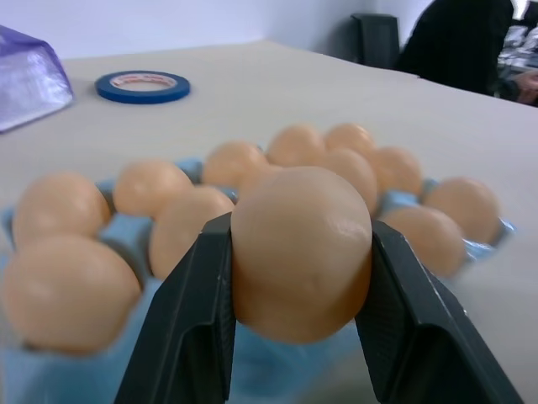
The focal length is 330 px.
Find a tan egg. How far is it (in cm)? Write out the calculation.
Pixel: (301, 229)
Endpoints: (234, 255), (369, 255)
Size in pixels = 369 − 234 = 135 px
True size ≈ 3.1 cm
Distance = focal length × true size / size in pixels = 330 × 3.1 / 135 = 7.6 cm
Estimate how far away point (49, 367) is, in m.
0.102
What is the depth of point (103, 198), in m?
0.172
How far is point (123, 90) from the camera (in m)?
0.415
